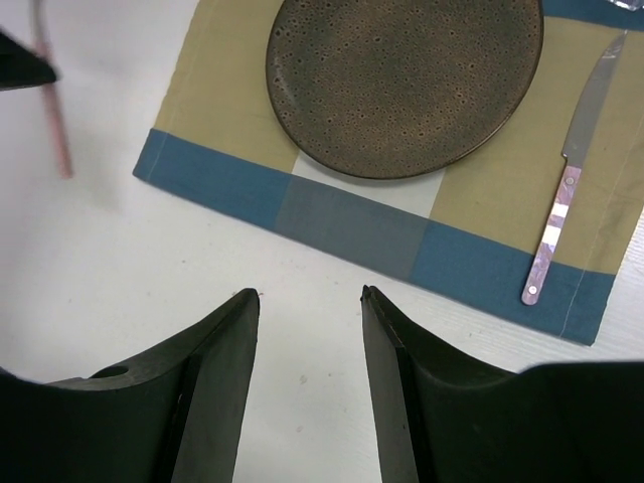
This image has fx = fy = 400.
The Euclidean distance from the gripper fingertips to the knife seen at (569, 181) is 27.0cm.
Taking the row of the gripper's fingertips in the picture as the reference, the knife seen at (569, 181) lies above it.
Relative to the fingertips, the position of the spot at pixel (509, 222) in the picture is higher.
